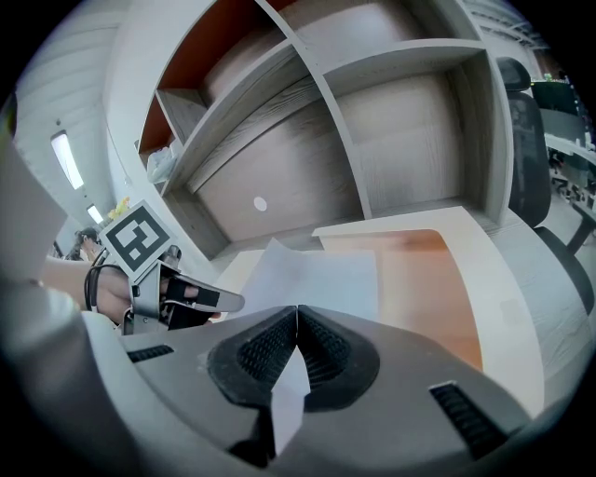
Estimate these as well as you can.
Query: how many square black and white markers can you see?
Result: just one
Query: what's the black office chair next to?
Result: the wooden shelf unit
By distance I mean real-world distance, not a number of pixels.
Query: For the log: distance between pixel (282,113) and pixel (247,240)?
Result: Roughly 44.7 cm.
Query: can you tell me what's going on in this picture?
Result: a gripper is holding a bit of white paper over a desk with an orange and cream surface, with mostly empty wooden shelves behind it and a hand wearing a marker-tagged device on the left.
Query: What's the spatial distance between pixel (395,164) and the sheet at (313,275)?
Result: Roughly 28.6 cm.
